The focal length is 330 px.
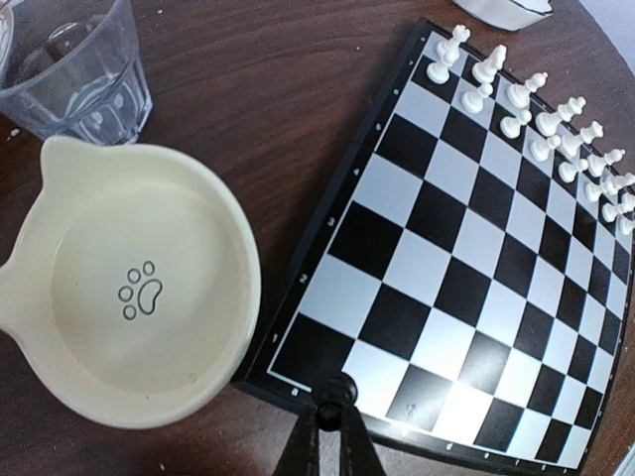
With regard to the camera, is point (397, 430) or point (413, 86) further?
point (413, 86)

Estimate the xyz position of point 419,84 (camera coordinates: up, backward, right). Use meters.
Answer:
(0.107, -0.196, 0.061)

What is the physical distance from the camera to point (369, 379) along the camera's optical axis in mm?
157

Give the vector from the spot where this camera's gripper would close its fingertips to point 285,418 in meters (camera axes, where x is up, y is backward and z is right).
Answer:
(-0.038, -0.068, -0.023)

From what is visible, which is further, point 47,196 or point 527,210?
point 527,210

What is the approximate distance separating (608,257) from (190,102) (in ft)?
1.093

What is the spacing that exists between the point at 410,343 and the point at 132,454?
16.6 centimetres

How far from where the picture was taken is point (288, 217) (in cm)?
18.0

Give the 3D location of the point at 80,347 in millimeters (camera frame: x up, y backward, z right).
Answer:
(-52, -136, -128)

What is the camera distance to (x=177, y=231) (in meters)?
0.157

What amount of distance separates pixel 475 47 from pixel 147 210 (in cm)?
28.8

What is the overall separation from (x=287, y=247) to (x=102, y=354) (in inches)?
4.52

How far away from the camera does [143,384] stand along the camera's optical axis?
5.51 inches

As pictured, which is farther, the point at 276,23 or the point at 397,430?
the point at 276,23

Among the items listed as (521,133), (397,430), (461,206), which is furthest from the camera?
(521,133)

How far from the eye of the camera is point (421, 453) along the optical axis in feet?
0.510

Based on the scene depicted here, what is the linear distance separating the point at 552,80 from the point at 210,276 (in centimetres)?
35.4

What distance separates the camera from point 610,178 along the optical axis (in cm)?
22.0

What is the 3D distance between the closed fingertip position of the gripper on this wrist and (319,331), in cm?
6.5

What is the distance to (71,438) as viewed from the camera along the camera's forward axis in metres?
0.132

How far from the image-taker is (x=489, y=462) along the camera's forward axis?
160 mm

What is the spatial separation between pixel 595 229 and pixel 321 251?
0.225 m

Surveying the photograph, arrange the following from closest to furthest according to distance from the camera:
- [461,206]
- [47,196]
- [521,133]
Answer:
[47,196] < [461,206] < [521,133]

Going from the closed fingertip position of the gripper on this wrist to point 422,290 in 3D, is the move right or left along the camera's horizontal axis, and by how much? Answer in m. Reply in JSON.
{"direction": "right", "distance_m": 0.049}

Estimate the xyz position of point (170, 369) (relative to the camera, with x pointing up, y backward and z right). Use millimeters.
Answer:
(-60, -144, -77)

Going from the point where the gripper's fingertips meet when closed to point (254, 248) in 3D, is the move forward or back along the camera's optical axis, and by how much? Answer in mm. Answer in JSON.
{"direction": "forward", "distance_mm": 43}

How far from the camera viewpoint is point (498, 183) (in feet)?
0.634
